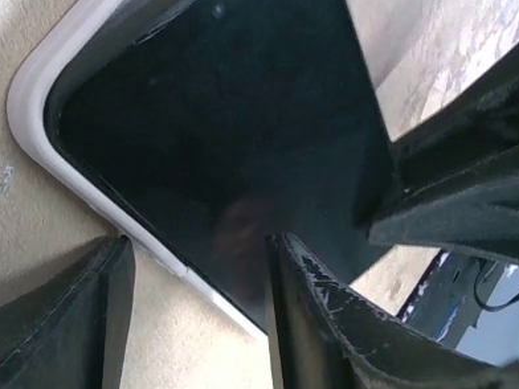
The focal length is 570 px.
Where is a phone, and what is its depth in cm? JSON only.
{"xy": [215, 119], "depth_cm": 13.5}
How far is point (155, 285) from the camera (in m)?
0.167
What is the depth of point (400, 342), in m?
0.078
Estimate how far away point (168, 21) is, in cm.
11.7
